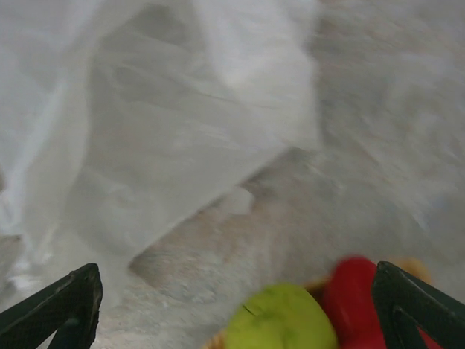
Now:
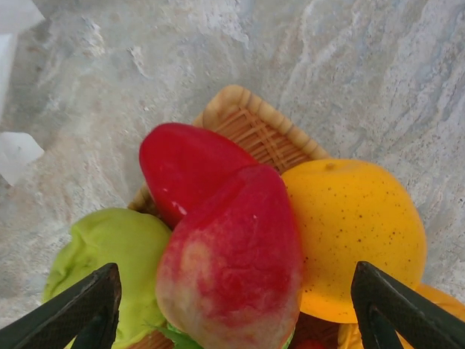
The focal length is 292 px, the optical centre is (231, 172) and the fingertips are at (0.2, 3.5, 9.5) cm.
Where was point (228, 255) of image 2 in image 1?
out of view
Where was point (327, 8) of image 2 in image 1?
out of view
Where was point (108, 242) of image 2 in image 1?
[301, 312]
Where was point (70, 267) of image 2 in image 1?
[272, 311]
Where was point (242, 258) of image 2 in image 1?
out of view
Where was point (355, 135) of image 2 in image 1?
out of view
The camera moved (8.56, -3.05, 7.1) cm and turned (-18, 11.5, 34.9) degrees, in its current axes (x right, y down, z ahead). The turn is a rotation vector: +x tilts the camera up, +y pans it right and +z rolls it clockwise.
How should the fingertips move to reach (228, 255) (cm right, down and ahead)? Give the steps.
Match in image 1: out of view, so can't triangulate
Depth ≈ 9.8 cm
Right of the camera = (x − centre x) × depth ÷ focal length = (228 − 231) × 9.8 ÷ 292 = -0.1 cm
Down from the camera = (y − centre y) × depth ÷ focal length = (255 − 172) × 9.8 ÷ 292 = 2.8 cm
Offset = (right, down, depth) − fingertips = (-0.1, 2.8, 9.8) − (0.2, 3.5, 9.5) = (-0.3, -0.7, 0.3) cm
Is that point where the fingertips would close? maybe
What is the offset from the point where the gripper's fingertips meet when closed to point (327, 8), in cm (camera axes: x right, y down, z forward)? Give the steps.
Match in image 1: out of view, so can't triangulate
Depth ≈ 20.7 cm
Right of the camera ≈ 6.9 cm
Down from the camera ≈ -11.8 cm
Offset = (right, down, depth) − fingertips = (6.9, -11.8, 20.7) − (0.2, 3.5, 9.5) = (6.7, -15.3, 11.2) cm
Is that point where the fingertips would close? no
